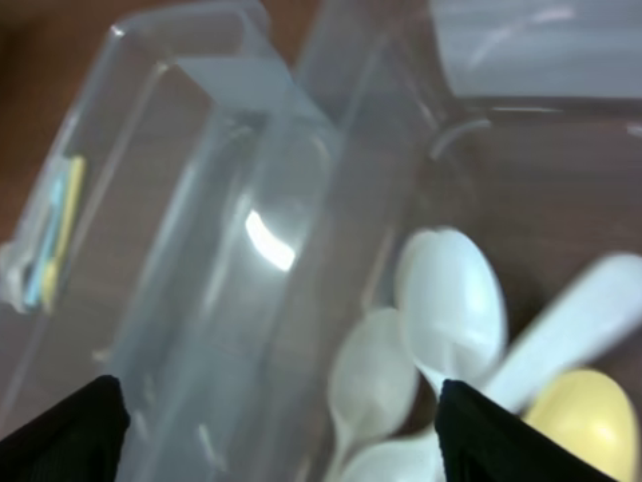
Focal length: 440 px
1. depth of the point at (70, 83)
A) 315 mm
B) 496 mm
C) 200 mm
B
2. Give the 3D distance separating the point at (36, 110) and the point at (412, 285).
A) 1146 mm
B) 558 mm
C) 272 mm
B
3. How far off is the point at (375, 64) from whoever took this picture?
A) 317 mm
B) 200 mm
C) 127 mm
D) 501 mm
B
4. how far behind the point at (623, 449), depth-wise, is the point at (36, 110)?
A) 377 mm
B) 763 mm
C) 187 mm
A
